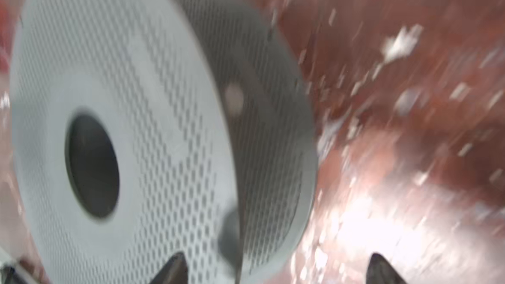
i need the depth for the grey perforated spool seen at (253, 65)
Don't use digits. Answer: Seventeen centimetres.
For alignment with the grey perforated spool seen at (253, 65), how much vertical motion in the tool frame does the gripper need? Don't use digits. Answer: Up: three centimetres.
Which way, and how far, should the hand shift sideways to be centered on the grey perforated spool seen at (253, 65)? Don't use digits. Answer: Left: one centimetre.
